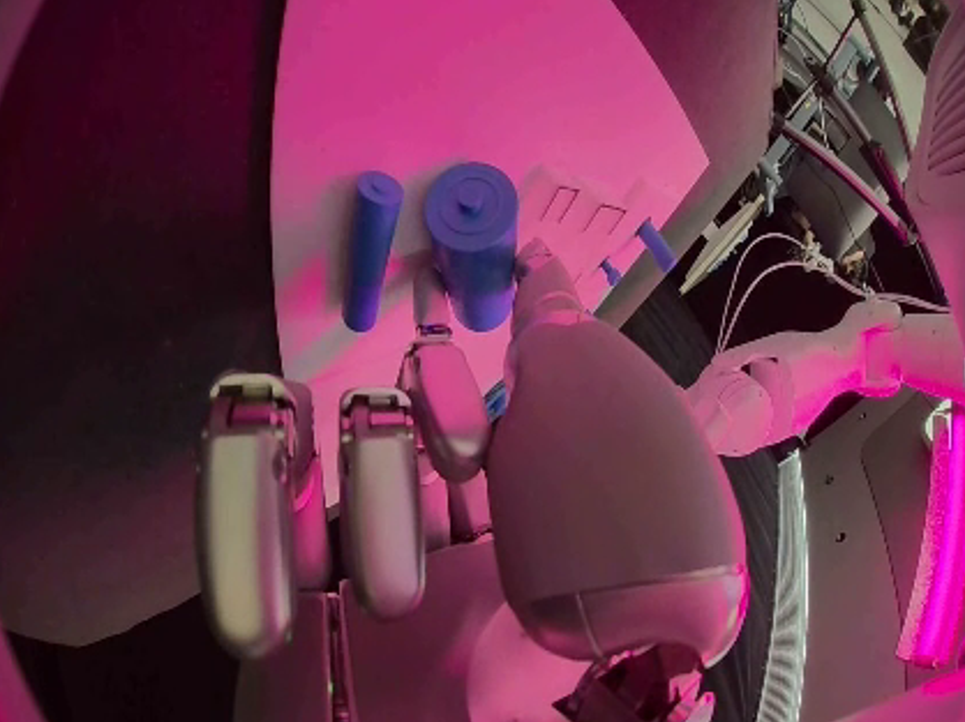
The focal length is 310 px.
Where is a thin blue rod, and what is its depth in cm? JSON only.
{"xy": [368, 247], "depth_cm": 8.8}
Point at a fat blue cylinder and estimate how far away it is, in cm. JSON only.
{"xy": [476, 234], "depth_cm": 10.1}
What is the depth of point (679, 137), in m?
0.196
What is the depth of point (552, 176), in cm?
13.3
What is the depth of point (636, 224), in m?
0.253
